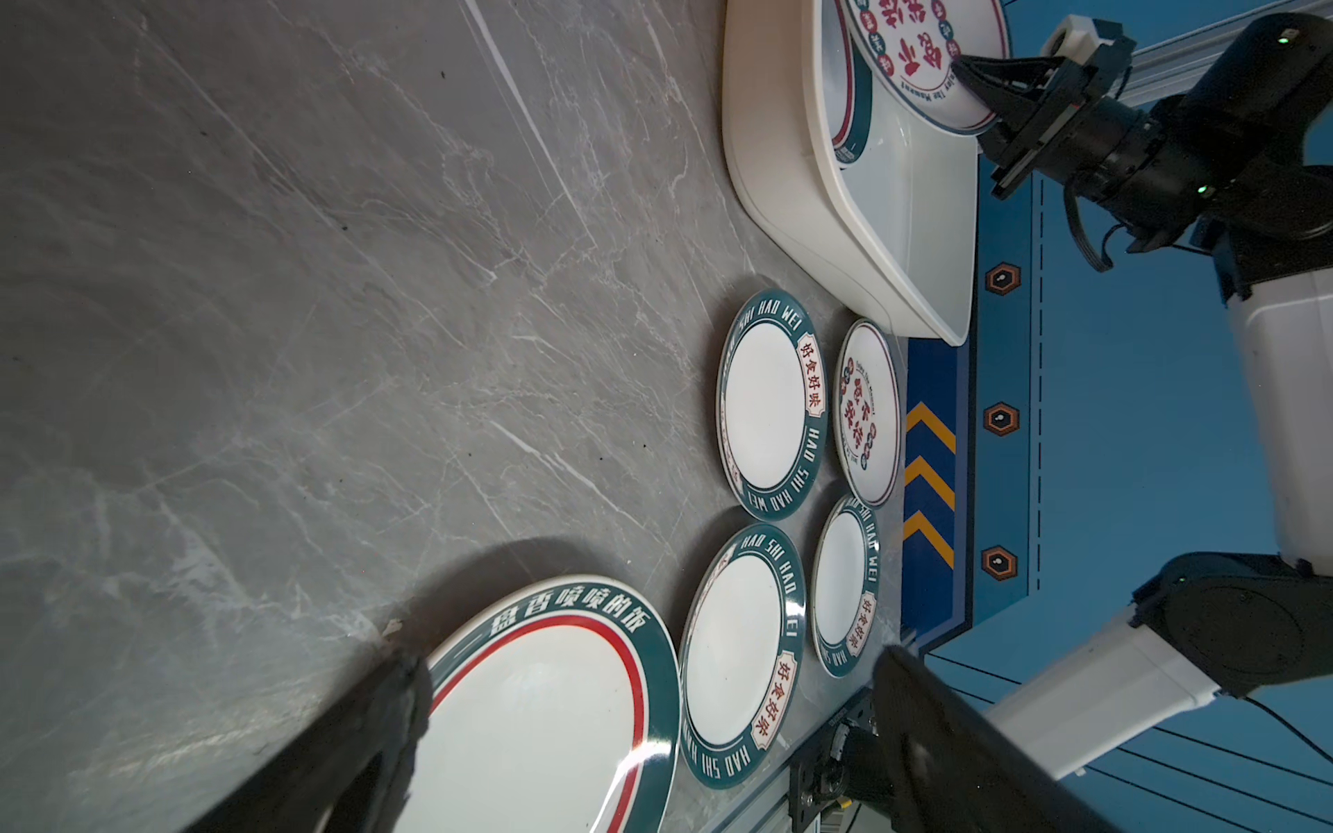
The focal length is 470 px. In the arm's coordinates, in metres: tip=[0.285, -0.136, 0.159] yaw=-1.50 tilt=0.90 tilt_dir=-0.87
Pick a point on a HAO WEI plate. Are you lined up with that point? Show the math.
HAO WEI plate: at (770, 374)
Spot straight below the gripper: (393, 543)
Offset right in the picture ≈ 0.300 m
Offset up in the picture ≈ 0.084 m
Picture right, in the arm's axes = (cos(yaw), sin(yaw)) = (cos(-1.50), sin(-1.50)) = (0.071, -0.997)
Picture up, in the arm's axes = (-sin(yaw), cos(yaw)) = (0.997, 0.071)
Move = offset right * picture right + offset up * picture up = 0.300 * (0.071, -0.997) + 0.084 * (0.997, 0.071) = (0.105, -0.293) m
New position = tip + move = (0.285, -0.136) + (0.105, -0.293) = (0.390, -0.429) m
Length of the move = sqrt(0.105^2 + (-0.293)^2) = 0.311 m
Lined up (within 0.02 m)? 0.311 >= 0.02, so no
